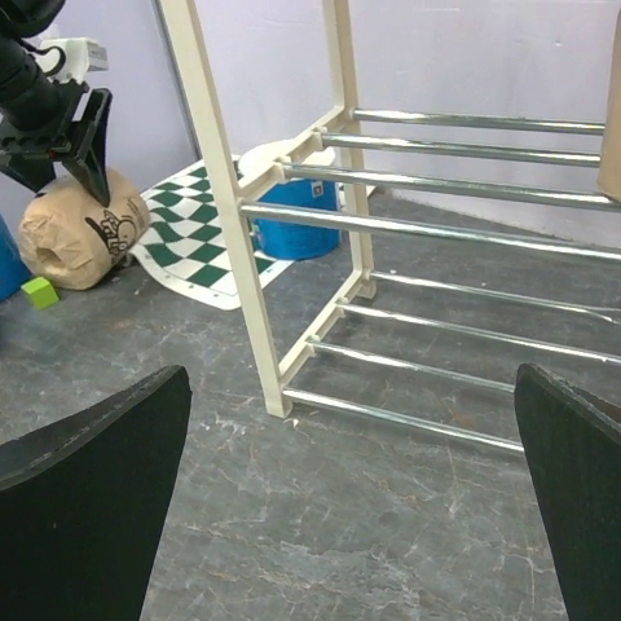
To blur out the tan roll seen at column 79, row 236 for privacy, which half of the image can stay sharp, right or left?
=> right
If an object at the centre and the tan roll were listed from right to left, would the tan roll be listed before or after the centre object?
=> after
